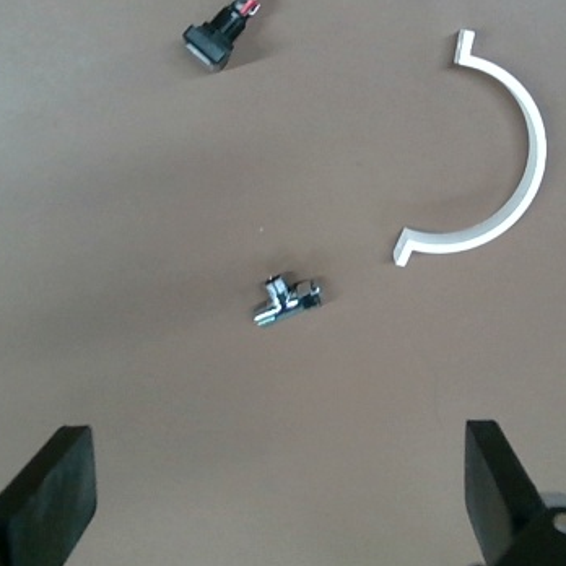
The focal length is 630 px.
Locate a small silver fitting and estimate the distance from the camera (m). <287, 298>, 0.53 metres
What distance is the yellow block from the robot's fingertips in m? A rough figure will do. not visible
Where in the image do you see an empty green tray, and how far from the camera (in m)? not in view
